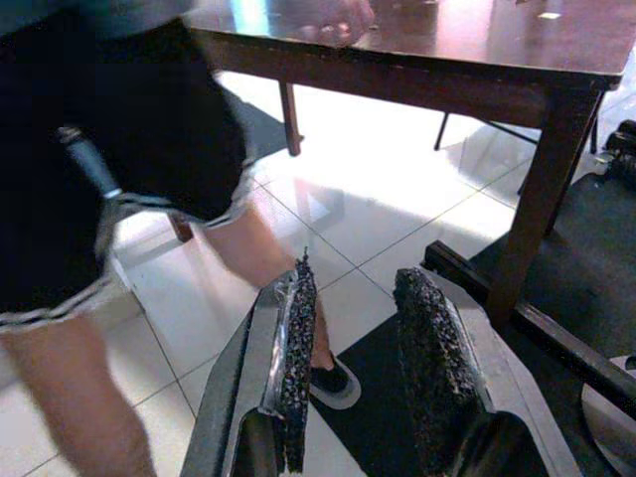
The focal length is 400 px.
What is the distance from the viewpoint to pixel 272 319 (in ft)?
0.276

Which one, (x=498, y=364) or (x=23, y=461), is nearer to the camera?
(x=498, y=364)

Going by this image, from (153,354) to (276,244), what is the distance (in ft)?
1.855

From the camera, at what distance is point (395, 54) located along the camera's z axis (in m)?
0.491

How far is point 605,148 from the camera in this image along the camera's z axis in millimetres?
1194

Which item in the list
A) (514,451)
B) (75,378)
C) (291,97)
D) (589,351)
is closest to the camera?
(514,451)

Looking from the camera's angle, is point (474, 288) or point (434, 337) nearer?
point (434, 337)

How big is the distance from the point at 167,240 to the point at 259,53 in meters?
0.779

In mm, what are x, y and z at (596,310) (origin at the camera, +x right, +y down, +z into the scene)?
(616, 163, 904)

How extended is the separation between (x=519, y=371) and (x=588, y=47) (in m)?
0.515

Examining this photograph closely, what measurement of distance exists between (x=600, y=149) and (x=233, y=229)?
4.480 feet

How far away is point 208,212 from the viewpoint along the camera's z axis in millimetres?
459

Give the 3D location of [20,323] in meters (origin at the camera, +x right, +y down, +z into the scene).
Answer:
(-0.268, 0.075, 0.350)

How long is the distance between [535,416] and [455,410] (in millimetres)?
13

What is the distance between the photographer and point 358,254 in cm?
110.9

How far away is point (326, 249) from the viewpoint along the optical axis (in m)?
1.137

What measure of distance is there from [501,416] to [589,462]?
859mm

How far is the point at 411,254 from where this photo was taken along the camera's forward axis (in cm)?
108.7

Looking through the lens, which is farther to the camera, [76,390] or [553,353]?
[553,353]

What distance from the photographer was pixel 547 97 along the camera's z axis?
43.3cm

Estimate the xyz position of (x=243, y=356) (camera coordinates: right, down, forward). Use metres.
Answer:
(-0.015, 0.023, 0.078)

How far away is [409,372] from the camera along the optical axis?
0.300 feet

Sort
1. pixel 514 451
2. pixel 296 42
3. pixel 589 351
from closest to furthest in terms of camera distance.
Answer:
pixel 514 451 < pixel 296 42 < pixel 589 351
